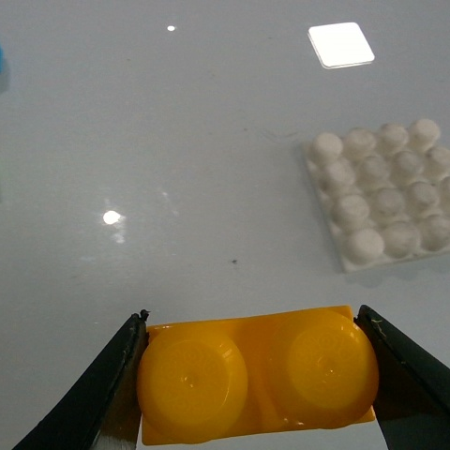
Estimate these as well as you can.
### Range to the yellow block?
8.3 centimeters.

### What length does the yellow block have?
5.4 centimeters.

